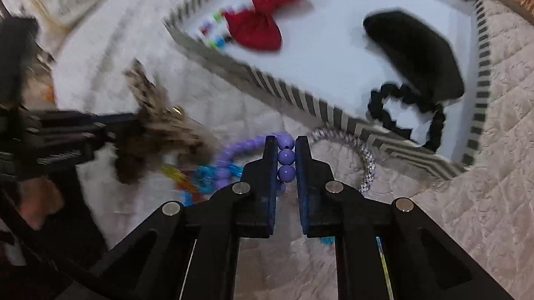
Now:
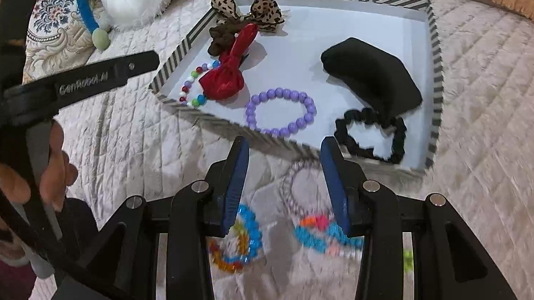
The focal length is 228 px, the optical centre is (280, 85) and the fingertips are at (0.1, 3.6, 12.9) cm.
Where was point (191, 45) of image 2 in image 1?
out of view
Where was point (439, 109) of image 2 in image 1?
[484, 104]
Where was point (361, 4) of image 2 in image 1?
out of view
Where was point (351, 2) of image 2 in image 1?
out of view
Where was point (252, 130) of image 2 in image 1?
[275, 82]
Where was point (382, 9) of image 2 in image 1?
out of view
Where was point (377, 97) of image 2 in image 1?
[420, 75]
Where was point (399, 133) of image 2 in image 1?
[437, 121]
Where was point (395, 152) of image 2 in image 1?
[430, 140]
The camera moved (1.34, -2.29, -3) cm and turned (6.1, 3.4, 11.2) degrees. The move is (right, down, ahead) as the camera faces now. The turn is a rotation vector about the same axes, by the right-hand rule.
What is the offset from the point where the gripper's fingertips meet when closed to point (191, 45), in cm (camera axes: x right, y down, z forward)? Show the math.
In image 1: out of view, so can't triangulate
Depth ≈ 32.6 cm
Right of the camera ≈ -13.7 cm
Down from the camera ≈ -6.2 cm
Offset = (right, down, depth) - fingertips = (-13.7, -6.2, 32.6) - (0.1, 3.6, 12.9) = (-13.8, -9.8, 19.7) cm
Would closing now pinch that exact spot? no
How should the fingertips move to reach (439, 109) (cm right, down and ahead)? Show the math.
In image 1: (484, 104)
Lens distortion: too large to triangulate
Depth ≈ 15.9 cm
Right of the camera ≈ 13.6 cm
Down from the camera ≈ 2.0 cm
Offset = (right, down, depth) - fingertips = (13.6, 2.0, 15.9) - (0.1, 3.6, 12.9) = (13.5, -1.6, 3.0) cm
Would closing now pinch that exact spot? no
